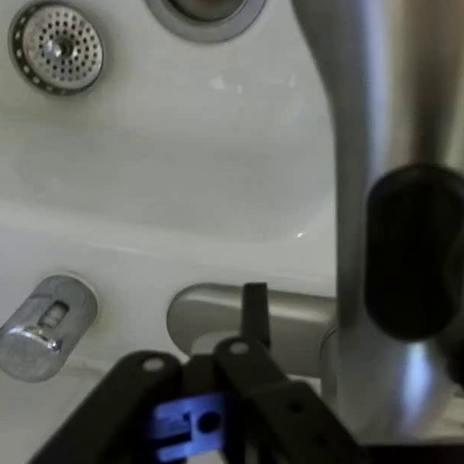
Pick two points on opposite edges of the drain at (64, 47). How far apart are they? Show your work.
Physical size: about 8.1 cm
Edge pixels: (10, 47), (103, 47)
Size in the image = 103 - 10 = 93 px
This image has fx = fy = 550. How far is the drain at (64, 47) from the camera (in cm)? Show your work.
Distance from the camera = focal length * physical size / size in the image = 550 * 8.1 / 93 = 47.9 cm
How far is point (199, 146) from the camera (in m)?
0.500
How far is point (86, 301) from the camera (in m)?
0.363
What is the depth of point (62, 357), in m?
0.322
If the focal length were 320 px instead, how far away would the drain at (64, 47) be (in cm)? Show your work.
Distance from the camera = focal length * physical size / size in the image = 320 * 8.1 / 93 = 27.9 cm
